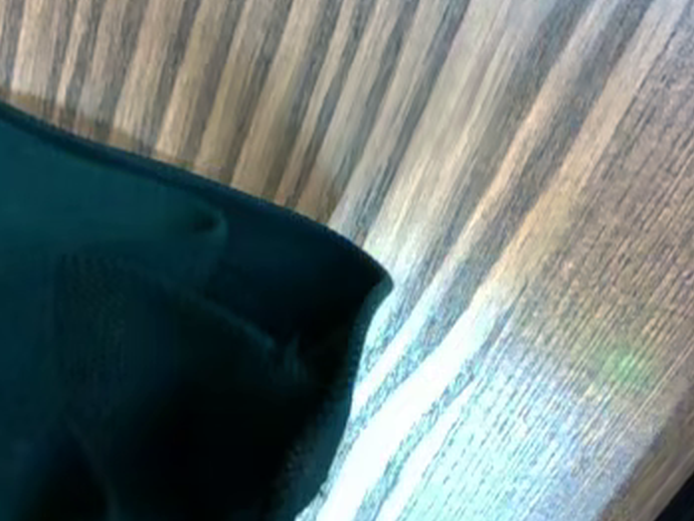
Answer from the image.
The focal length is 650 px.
- deeper object, the spot at (104, 466) vs the spot at (619, 428): the spot at (619, 428)
- range to the spot at (498, 476): 18.1 cm
- real distance the spot at (42, 52) to the spot at (104, 466): 9.4 cm
- closest to lens, the spot at (325, 181) or the spot at (42, 52): the spot at (42, 52)
- the spot at (641, 88) depth: 14.2 cm
